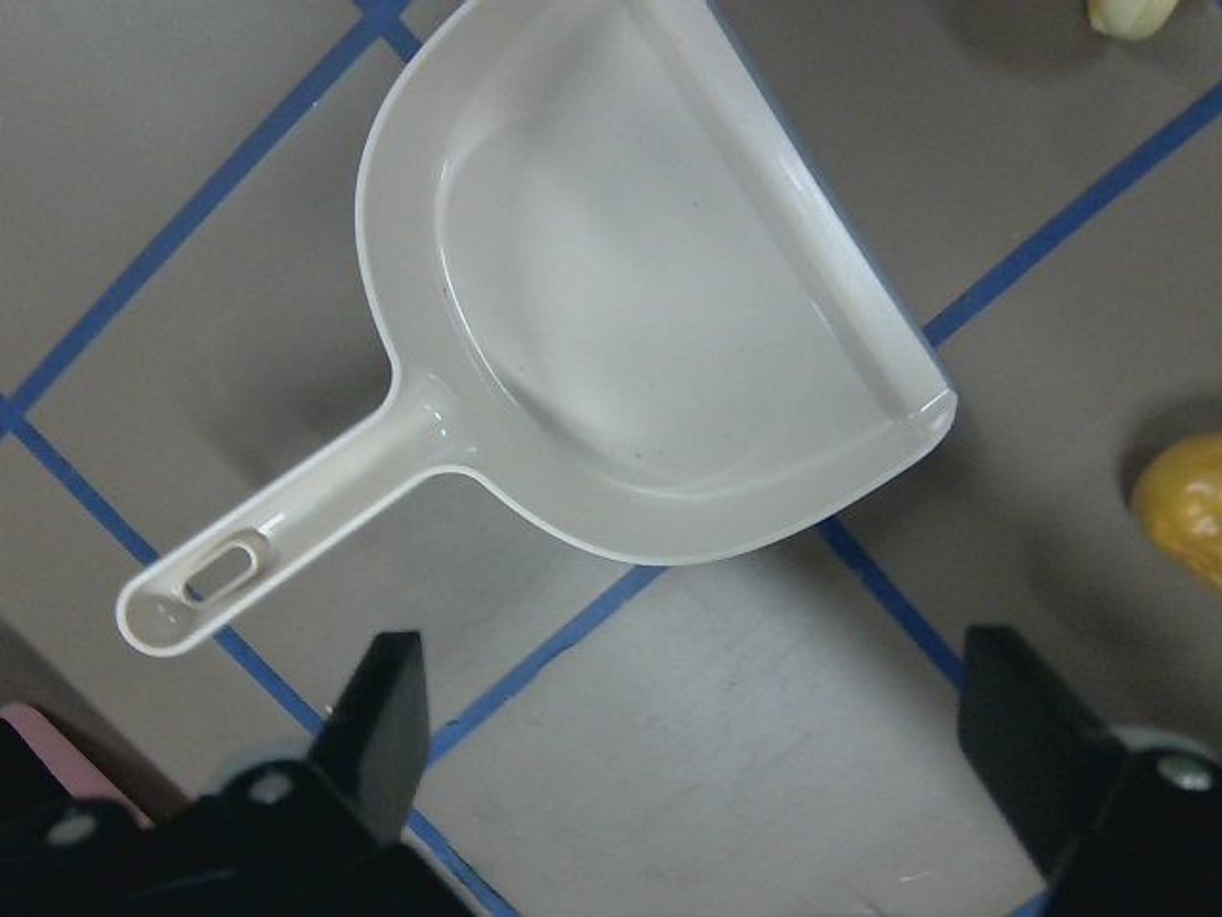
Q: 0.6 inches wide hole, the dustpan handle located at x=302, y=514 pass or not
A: no
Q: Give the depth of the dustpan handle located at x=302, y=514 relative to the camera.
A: Roughly 343 millimeters.
